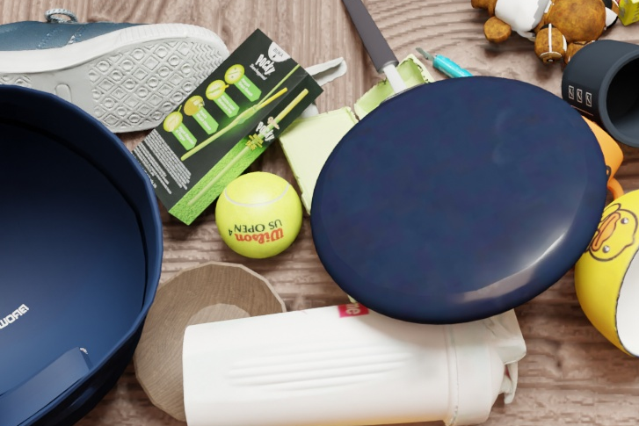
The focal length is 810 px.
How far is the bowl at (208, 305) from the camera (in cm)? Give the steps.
Opposite edges: (259, 274), (147, 397)
True span ≈ 12.3 cm
Apparent span = √((259 − 147)² + (397 − 274)²) = 166 px
Depth = focal length × true span ÷ apparent span = 810 × 12.3 ÷ 166 = 60.0 cm
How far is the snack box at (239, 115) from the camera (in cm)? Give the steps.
Opposite edges: (156, 196), (294, 59)
True span ≈ 15.4 cm
Apparent span = √((294 − 156)² + (196 − 59)²) = 194 px
Depth = focal length × true span ÷ apparent span = 810 × 15.4 ÷ 194 = 64.3 cm
